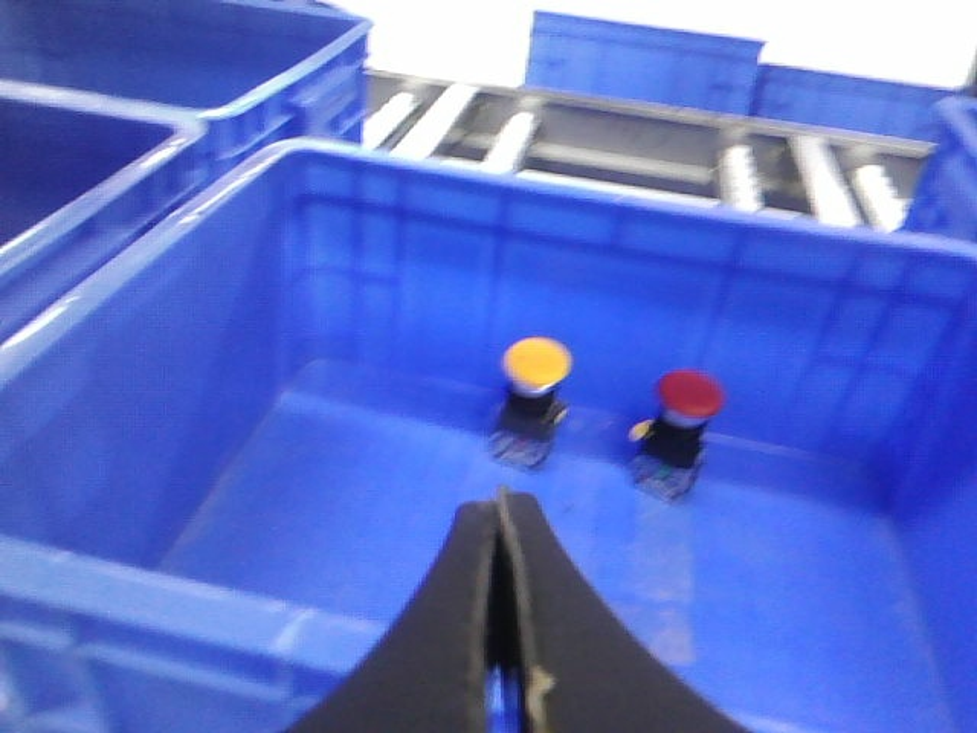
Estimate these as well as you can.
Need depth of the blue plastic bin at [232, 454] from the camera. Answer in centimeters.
43.7 cm
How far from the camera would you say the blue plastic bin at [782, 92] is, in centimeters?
129.1 cm
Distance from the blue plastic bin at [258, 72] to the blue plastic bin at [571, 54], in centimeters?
57.1 cm
